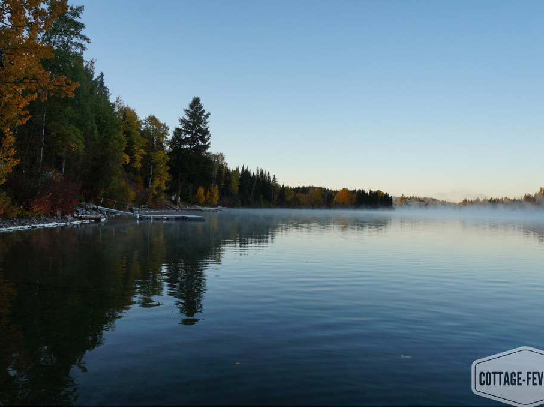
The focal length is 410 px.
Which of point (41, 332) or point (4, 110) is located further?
point (4, 110)

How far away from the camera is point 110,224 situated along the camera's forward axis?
106 feet

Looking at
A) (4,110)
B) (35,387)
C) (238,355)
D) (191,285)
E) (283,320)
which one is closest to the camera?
(35,387)

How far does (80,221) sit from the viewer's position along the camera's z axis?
3352 cm

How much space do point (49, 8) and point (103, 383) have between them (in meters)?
21.2

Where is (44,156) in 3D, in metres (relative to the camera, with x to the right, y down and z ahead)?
(-18.48, -3.82, 33.01)

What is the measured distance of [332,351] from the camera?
5938mm

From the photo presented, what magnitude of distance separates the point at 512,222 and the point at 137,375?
63856 mm

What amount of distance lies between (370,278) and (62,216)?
2813 cm

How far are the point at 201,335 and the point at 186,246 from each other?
13.3 meters

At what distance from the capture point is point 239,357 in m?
5.58

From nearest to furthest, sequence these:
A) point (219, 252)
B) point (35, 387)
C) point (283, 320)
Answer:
point (35, 387), point (283, 320), point (219, 252)

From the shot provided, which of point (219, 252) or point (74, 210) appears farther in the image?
point (74, 210)

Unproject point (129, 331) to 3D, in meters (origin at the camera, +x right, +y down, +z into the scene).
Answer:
(-2.32, 2.08, 6.63)

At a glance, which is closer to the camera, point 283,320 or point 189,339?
point 189,339

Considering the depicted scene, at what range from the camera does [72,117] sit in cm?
3349

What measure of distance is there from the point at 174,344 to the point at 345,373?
2.54 meters

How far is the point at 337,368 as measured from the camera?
5297mm

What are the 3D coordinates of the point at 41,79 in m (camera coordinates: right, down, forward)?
(-10.21, -5.50, 17.96)

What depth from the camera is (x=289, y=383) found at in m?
4.84

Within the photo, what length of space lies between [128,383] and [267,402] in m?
1.62

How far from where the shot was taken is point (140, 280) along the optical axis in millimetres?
10879

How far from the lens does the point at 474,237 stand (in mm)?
28325
